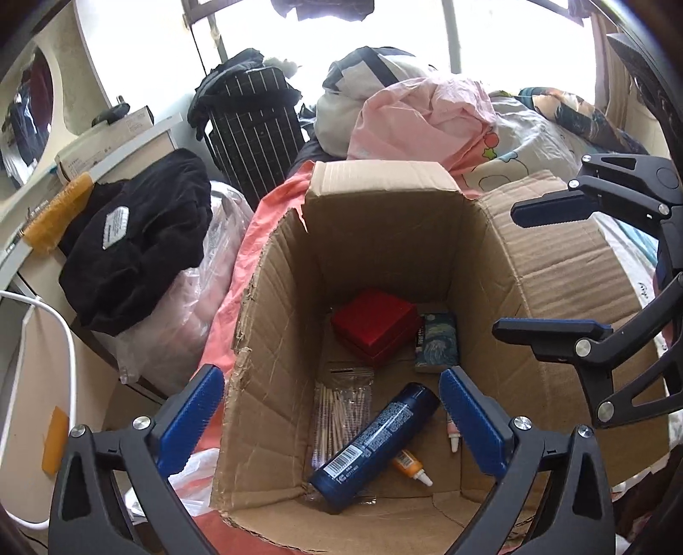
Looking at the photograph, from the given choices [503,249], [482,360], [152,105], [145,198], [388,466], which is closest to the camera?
[503,249]

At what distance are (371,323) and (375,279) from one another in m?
0.056

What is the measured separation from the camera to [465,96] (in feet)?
1.237

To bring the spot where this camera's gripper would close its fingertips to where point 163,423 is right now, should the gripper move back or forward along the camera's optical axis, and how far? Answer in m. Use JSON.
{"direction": "back", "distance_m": 0.066}

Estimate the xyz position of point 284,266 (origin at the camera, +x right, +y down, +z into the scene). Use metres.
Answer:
(-0.038, -0.021, 0.209)

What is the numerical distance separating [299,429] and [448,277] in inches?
8.80

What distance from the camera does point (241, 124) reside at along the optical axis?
65.7 centimetres

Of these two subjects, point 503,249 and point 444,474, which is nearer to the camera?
point 503,249

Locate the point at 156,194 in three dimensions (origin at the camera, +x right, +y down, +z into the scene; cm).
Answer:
(-22.3, -12.5, 26.5)

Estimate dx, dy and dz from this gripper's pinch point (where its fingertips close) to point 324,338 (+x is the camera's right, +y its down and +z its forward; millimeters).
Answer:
(-7, 19, 172)

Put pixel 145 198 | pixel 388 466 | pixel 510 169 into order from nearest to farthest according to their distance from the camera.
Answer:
pixel 388 466 < pixel 145 198 < pixel 510 169

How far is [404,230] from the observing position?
235mm

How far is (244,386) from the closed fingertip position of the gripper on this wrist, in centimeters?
5.2

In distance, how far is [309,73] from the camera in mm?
759

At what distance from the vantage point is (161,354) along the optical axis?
26.2 centimetres

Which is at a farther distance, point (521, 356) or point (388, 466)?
point (388, 466)

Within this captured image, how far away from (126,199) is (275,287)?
0.273 m

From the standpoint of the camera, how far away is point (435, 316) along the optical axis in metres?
0.268

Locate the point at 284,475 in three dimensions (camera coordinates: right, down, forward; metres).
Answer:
(-0.037, 0.145, 0.169)

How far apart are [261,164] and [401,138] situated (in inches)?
20.25

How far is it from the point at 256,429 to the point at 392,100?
569 millimetres

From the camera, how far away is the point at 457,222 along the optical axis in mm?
220

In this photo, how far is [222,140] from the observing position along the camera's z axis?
679mm

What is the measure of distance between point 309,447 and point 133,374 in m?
0.216

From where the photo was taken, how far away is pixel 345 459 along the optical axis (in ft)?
0.584

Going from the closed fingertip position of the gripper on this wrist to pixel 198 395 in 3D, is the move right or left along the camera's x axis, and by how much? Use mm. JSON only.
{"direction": "left", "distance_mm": 50}
